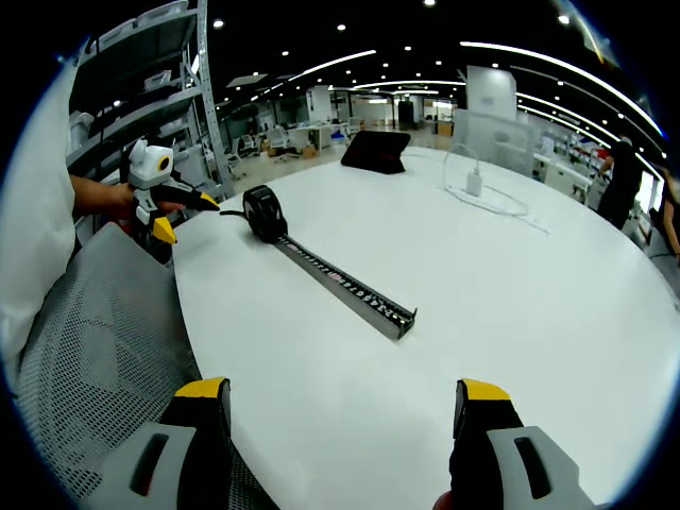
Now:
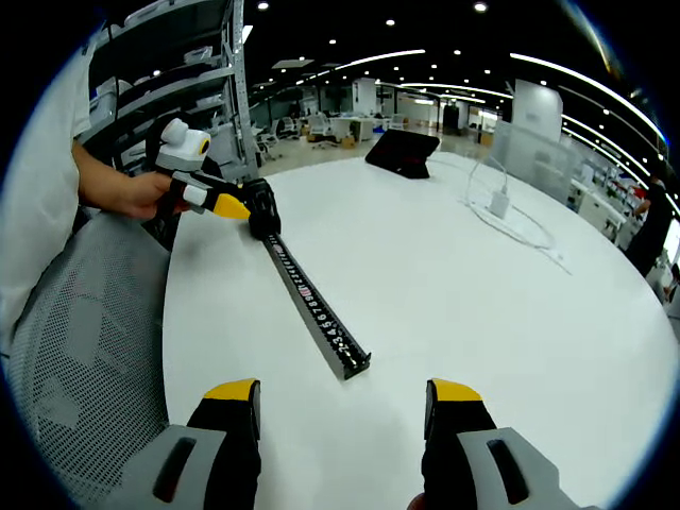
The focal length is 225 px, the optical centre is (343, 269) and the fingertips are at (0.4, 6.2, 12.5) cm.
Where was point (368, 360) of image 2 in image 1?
[413, 318]
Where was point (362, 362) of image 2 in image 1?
[409, 320]
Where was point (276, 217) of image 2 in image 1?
[282, 220]
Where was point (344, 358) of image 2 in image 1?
[394, 320]
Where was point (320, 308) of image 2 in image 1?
[355, 287]
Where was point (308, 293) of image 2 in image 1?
[339, 277]
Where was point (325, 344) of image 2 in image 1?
[371, 314]
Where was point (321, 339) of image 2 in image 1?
[365, 311]
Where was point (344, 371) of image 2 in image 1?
[397, 330]
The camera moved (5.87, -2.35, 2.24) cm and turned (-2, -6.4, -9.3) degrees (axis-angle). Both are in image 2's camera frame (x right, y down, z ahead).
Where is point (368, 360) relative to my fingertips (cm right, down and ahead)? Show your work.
Match in image 1: (413, 318)
Lens distortion: small
Corrected for the turn = (413, 318) rotated by (2, 6.4, 9.3) degrees = (432, 325)
Disparity in x = 432 - 368 = 64 px
Pixels from centre = 432 - 343 = 89 px
Depth = (focal length * move right - pixels from centre * move ahead) / disparity = (225 * 5.87 - 89 * 2.24) / 64 = (1320.75 - 199.36) / 64 = 1121.39 / 64 = 17.5 cm
Right of the camera ≈ 2.0 cm
Down from the camera ≈ 7.5 cm
Offset = (right, down, depth) - fingertips = (2.0, 7.5, 17.5) - (0.4, 6.2, 12.5) = (1.6, 1.3, 5.0) cm
Between the fingers? no
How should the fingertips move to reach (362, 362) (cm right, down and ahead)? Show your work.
Match in image 1: (409, 320)
Lens distortion: small
Corrected for the turn = (409, 320) rotated by (2, 6.4, 9.3) degrees = (428, 326)
Disparity in x = 428 - 362 = 66 px
Pixels from centre = 428 - 343 = 85 px
Depth = (focal length * move right - pixels from centre * move ahead) / disparity = (225 * 5.87 - 85 * 2.24) / 66 = (1320.75 - 190.4) / 66 = 1130.35 / 66 = 17.1 cm
Right of the camera ≈ 1.5 cm
Down from the camera ≈ 7.6 cm
Offset = (right, down, depth) - fingertips = (1.5, 7.6, 17.1) - (0.4, 6.2, 12.5) = (1.1, 1.4, 4.6) cm
Between the fingers? no
